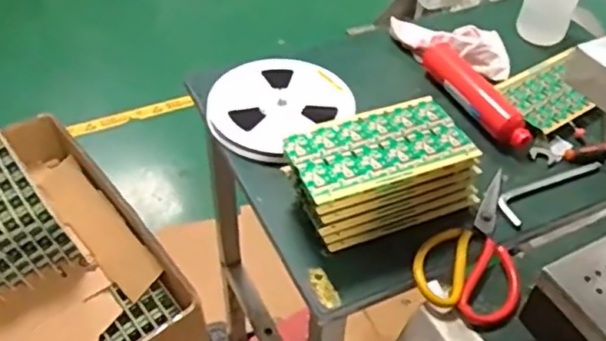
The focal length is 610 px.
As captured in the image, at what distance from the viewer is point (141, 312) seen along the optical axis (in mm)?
681

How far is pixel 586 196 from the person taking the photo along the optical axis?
0.683m

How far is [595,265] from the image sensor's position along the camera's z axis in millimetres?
392

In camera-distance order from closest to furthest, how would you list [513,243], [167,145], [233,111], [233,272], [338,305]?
[338,305]
[513,243]
[233,111]
[233,272]
[167,145]

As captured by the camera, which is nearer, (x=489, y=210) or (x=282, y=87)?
(x=489, y=210)

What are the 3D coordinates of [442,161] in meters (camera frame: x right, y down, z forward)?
(0.135, -0.009, 0.590)

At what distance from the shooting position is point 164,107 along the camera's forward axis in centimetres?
194.4

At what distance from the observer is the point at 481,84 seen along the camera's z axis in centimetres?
76.4

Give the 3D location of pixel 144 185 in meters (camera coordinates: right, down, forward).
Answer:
(-0.403, 0.038, 1.586)

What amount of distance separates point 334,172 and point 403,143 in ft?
0.271

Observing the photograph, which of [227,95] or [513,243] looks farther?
[227,95]

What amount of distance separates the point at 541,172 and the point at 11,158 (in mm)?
608

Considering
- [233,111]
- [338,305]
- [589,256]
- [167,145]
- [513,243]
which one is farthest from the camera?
[167,145]

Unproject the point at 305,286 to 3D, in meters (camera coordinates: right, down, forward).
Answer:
(0.003, 0.112, 0.592)

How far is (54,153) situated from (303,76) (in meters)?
0.338

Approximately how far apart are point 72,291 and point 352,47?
1.653 feet

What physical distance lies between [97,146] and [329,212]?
1.387m

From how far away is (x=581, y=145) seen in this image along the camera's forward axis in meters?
0.736

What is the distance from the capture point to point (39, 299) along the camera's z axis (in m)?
0.675

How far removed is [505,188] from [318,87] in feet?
0.855

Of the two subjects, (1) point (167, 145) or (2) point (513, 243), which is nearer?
(2) point (513, 243)

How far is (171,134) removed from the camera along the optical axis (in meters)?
1.880

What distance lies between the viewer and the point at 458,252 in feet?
2.001
